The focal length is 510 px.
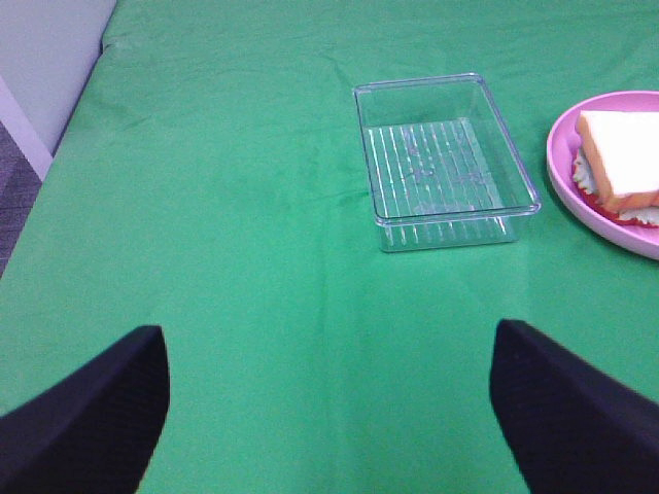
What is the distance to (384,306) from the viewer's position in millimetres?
410

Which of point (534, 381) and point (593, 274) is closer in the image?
point (534, 381)

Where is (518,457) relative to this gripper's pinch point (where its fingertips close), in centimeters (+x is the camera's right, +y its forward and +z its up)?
(4.0, -1.2, -1.8)

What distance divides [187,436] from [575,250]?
34.1 centimetres

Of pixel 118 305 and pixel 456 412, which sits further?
pixel 118 305

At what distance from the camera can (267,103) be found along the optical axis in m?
0.595

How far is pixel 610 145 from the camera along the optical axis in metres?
0.442

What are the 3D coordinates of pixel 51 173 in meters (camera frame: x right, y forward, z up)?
(-0.288, 0.535, 0.053)

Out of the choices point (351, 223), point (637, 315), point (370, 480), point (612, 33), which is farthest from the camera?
point (612, 33)

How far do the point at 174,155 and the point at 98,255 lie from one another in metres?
0.138

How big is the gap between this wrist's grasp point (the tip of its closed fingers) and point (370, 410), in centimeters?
25.8

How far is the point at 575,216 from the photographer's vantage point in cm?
45.9

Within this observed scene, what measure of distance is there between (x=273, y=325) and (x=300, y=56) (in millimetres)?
391

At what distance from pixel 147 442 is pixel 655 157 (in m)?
0.461

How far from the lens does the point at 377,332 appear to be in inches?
15.56

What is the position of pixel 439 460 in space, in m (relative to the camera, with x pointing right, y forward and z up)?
(0.073, 0.335, -0.154)

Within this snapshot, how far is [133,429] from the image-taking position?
10.1 centimetres

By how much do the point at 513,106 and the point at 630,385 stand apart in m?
0.320

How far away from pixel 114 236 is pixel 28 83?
7.65 inches

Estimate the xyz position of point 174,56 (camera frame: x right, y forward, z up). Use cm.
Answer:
(-20.1, 67.3, 22.2)

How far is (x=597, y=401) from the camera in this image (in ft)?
0.268

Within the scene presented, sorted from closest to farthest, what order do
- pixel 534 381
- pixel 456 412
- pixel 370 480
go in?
pixel 534 381 < pixel 370 480 < pixel 456 412

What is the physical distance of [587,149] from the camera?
1.507 feet

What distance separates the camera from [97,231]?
479 millimetres

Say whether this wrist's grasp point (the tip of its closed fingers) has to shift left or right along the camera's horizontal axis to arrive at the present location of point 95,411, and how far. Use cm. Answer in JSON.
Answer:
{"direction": "left", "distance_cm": 3.9}

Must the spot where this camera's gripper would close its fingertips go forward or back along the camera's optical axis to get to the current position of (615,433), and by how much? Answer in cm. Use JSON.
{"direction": "back", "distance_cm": 4.6}

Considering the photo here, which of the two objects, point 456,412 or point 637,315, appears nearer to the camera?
point 456,412
